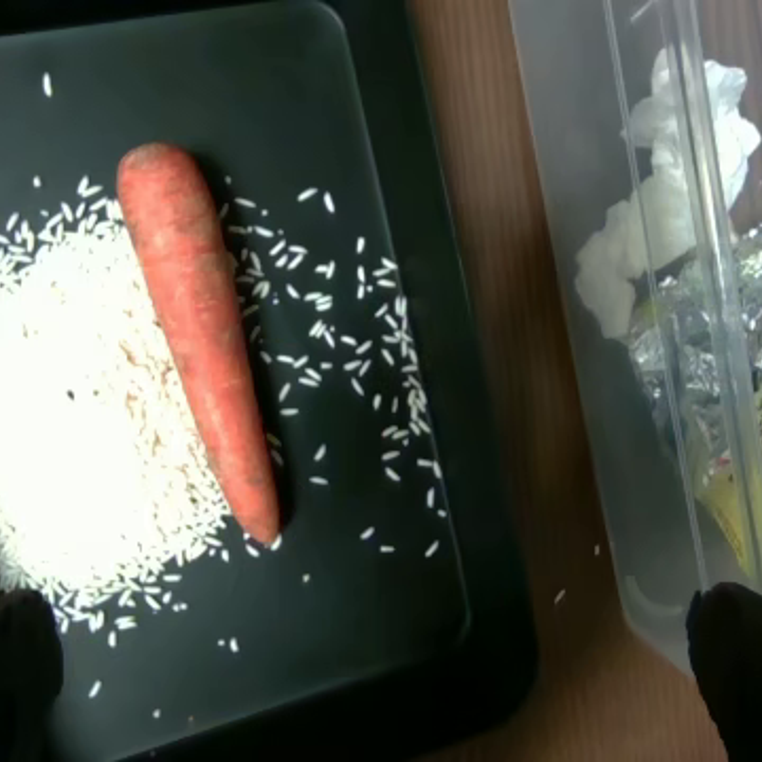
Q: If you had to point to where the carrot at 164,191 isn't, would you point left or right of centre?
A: right
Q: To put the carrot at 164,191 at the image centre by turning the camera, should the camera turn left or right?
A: left
